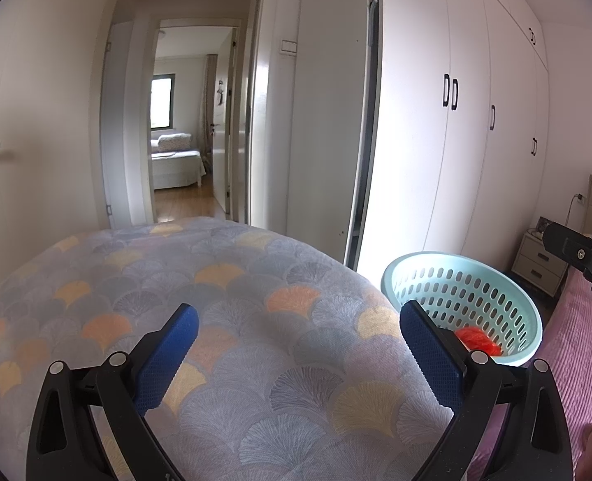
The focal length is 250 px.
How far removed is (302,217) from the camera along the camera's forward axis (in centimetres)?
110.5

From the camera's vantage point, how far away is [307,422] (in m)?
0.135

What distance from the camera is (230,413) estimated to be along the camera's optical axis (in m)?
0.137

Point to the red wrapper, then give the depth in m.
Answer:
(479, 339), 0.321 m

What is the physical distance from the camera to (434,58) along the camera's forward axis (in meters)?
0.567

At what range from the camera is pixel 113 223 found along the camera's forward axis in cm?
194.9

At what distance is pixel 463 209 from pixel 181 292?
3.675 ft

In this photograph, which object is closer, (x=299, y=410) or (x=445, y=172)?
(x=299, y=410)

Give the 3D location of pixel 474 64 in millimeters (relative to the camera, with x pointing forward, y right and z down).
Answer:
(638, 717, -705)

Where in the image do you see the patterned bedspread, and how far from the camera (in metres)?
(226,292), 0.253 metres

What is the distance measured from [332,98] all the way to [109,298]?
2.703ft

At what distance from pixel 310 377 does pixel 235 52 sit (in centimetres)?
255.1

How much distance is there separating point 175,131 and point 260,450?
212.66 inches

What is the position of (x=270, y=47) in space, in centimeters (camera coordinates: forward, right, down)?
(88.5, -12.0, -86.0)

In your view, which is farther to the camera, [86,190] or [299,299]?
[86,190]

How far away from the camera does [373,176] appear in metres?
0.650

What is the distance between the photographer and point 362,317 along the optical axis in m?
0.229

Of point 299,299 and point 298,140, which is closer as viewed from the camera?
point 299,299

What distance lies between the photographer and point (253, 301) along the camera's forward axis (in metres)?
0.244
